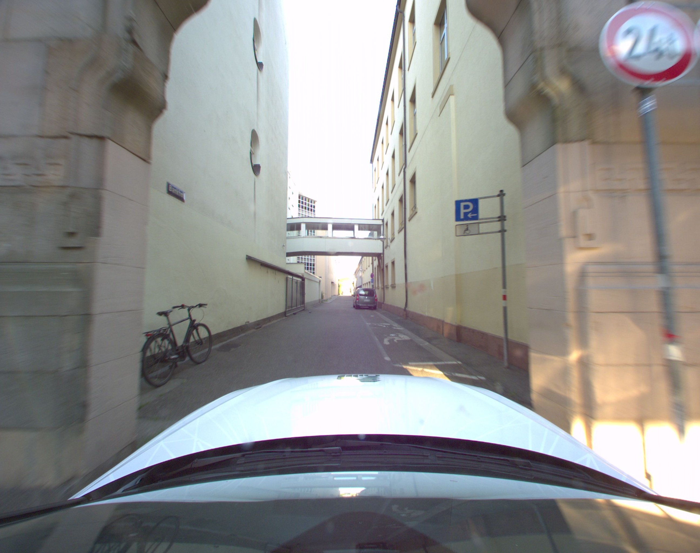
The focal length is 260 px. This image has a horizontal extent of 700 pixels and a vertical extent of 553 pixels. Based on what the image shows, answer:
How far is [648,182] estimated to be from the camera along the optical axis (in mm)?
2042

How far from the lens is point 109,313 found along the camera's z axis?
191cm

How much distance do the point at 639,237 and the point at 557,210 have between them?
19.6 inches

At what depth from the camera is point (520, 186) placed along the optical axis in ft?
7.79

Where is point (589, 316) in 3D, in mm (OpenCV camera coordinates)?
(1678, 295, 1870)

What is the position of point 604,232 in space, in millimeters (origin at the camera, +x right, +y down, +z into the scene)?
(1901, -323, 1997)

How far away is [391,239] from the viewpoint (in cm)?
1764

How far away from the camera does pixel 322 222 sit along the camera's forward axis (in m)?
20.7

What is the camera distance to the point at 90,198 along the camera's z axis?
6.23 feet

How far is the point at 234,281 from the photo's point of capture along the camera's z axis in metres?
7.16

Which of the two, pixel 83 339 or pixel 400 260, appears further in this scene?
pixel 400 260

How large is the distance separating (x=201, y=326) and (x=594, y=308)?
562 cm

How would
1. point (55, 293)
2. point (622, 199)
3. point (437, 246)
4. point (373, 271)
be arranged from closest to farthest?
point (55, 293), point (622, 199), point (437, 246), point (373, 271)

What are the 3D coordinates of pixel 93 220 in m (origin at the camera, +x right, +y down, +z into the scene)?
(-1.89, -0.39, 1.89)

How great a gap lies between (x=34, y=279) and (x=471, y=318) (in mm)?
6662

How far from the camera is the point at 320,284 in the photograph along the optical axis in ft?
105

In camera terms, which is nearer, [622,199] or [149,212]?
[622,199]

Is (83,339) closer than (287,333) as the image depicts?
Yes

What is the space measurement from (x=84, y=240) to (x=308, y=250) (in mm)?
18799

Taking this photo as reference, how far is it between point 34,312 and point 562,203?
382 cm

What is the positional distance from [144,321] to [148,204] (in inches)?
39.6

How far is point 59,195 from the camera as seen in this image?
6.30ft

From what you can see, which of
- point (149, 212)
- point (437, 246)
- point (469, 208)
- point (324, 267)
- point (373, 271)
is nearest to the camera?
point (149, 212)
